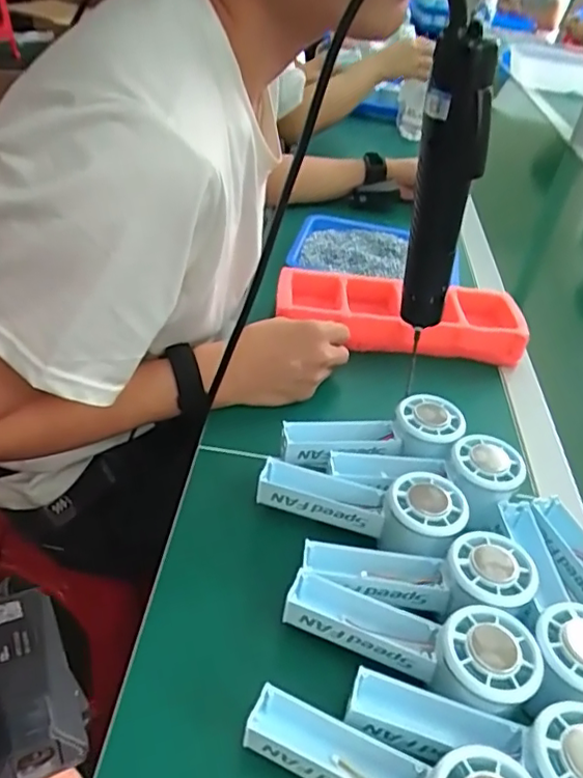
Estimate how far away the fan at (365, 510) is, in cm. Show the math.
Edges: (257, 489), (469, 518)
Real span across the view ~ 16.2 cm
Apparent span = sqrt((469 - 257)**2 + (518 - 489)**2) = 214 px
Focal length ~ 610 px
Distance from the camera = focal length * real span / apparent span = 610 * 16.2 / 214 = 46.2 cm
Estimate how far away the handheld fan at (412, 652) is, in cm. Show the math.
Edges: (292, 585), (542, 682)
Real span across the view ~ 16.7 cm
Apparent span = sqrt((542 - 292)**2 + (682 - 585)**2) = 268 px
Distance from the camera = focal length * real span / apparent span = 610 * 16.7 / 268 = 38.0 cm
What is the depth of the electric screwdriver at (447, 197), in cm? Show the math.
Edges: (454, 0), (407, 394)
Real span across the view ~ 27.4 cm
Apparent span = sqrt((454 - 407)**2 + (394 - 0)**2) = 397 px
Distance from the camera = focal length * real span / apparent span = 610 * 27.4 / 397 = 42.1 cm
